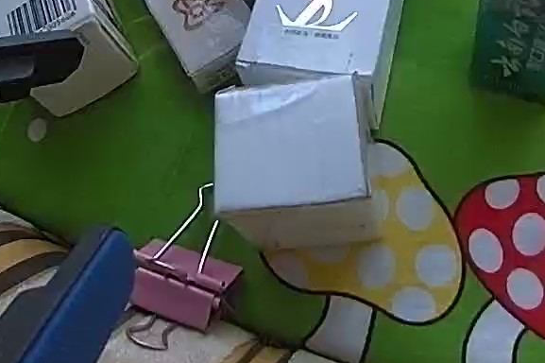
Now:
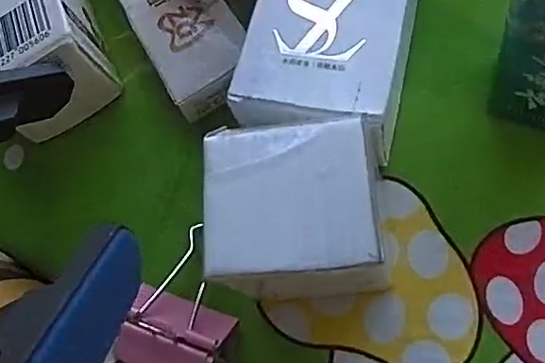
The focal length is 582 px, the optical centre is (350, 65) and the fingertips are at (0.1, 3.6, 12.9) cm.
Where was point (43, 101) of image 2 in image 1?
[57, 64]
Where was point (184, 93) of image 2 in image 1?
[196, 65]
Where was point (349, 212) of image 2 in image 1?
[341, 155]
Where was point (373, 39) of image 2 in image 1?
[364, 12]
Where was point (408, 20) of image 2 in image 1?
out of view
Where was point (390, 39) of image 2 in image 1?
[379, 10]
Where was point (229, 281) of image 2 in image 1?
[237, 220]
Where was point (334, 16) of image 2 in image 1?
out of view
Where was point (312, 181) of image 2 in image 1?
[309, 131]
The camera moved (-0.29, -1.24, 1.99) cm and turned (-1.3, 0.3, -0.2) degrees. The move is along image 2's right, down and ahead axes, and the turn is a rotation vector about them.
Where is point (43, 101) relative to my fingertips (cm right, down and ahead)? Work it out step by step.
In image 1: (57, 64)
Lens distortion: too large to triangulate
Estimated depth ≈ 15.2 cm
Right of the camera ≈ -8.9 cm
Down from the camera ≈ 1.1 cm
Offset = (right, down, depth) - fingertips = (-8.9, 1.1, 15.2) - (0.1, 3.6, 12.9) = (-9.0, -2.5, 2.3) cm
Between the fingers? no
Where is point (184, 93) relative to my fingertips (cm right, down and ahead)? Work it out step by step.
In image 1: (196, 65)
Lens distortion: small
Without the rotation = (196, 65) rotated by (1.3, -0.3, 0.2) degrees = (193, 51)
Disparity in y = 51 - 93 = -42 px
Pixels from centre = 51 - 65 = -14 px
Depth = (focal length * move down - pixels from centre * move ahead) / disparity = (582 * (-1.24) - (-14) * 1.99) / (-42) = (-721.68 - (-27.86)) / (-42) = -693.82 / (-42) = 16.5 cm
Right of the camera ≈ -4.9 cm
Down from the camera ≈ 0.8 cm
Offset = (right, down, depth) - fingertips = (-4.9, 0.8, 16.5) - (0.1, 3.6, 12.9) = (-5.0, -2.8, 3.6) cm
Between the fingers? no
